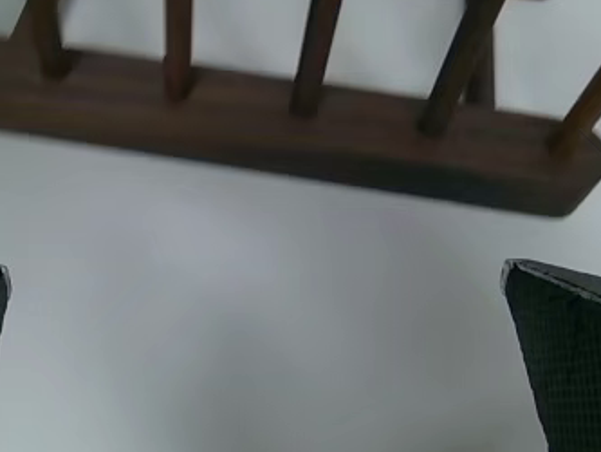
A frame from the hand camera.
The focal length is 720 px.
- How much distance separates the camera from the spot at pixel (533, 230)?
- Roughly 22.6 cm.
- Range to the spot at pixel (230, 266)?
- Roughly 20.6 cm.
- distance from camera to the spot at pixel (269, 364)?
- About 19.3 cm.
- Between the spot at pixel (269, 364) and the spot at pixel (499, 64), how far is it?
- My estimate is 13.7 cm.
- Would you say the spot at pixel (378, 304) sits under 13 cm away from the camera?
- No.
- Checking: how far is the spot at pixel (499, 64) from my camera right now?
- Somewhere near 25.9 cm.
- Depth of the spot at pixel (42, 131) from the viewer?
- Approximately 21.3 cm.
